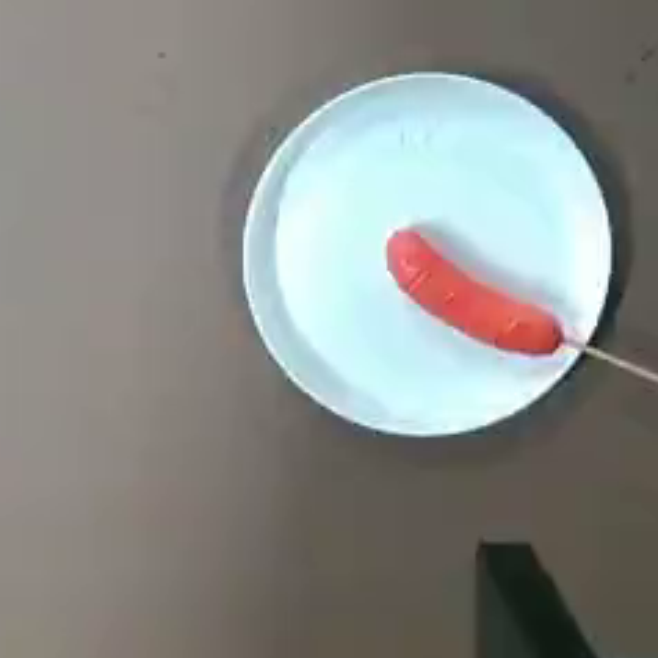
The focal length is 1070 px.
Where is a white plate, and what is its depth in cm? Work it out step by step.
Pixel: (452, 156)
Opposite edges: (244, 254), (609, 254)
Apparent size = 609 - 244 = 365 px
Actual size ≈ 18.4 cm
Depth = focal length * actual size / apparent size = 1070 * 18.4 / 365 = 53.9 cm
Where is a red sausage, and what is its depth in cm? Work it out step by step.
Pixel: (512, 324)
Opposite edges: (387, 250), (552, 352)
Apparent size = sqrt((552 - 387)^2 + (352 - 250)^2) = 194 px
Actual size ≈ 9.4 cm
Depth = focal length * actual size / apparent size = 1070 * 9.4 / 194 = 51.8 cm
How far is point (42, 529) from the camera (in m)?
0.575
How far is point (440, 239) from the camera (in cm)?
54.8
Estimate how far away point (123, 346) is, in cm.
56.5
